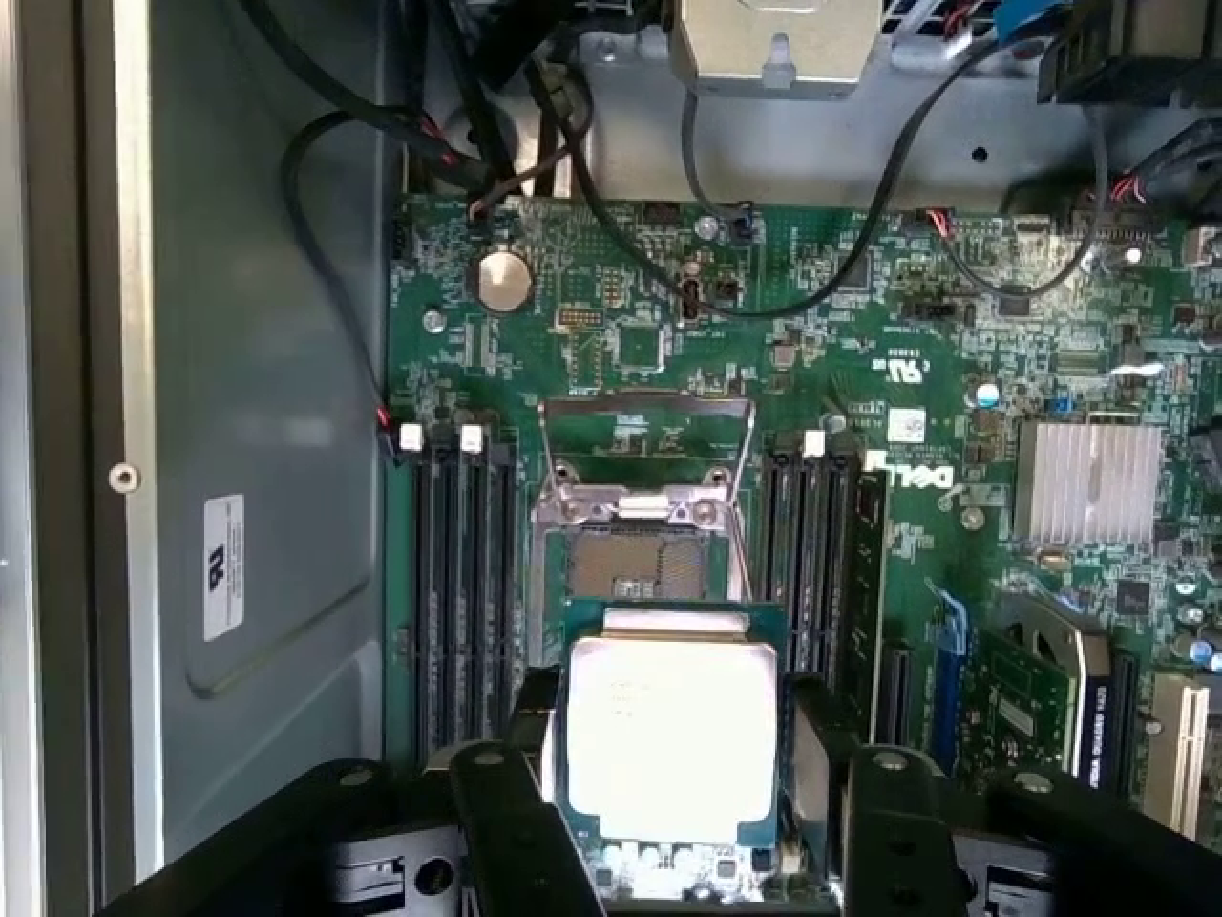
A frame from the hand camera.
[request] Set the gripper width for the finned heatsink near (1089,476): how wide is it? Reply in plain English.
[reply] My estimate is 4.7 centimetres.
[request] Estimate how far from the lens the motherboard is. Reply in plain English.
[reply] Roughly 26.9 centimetres from the viewpoint.
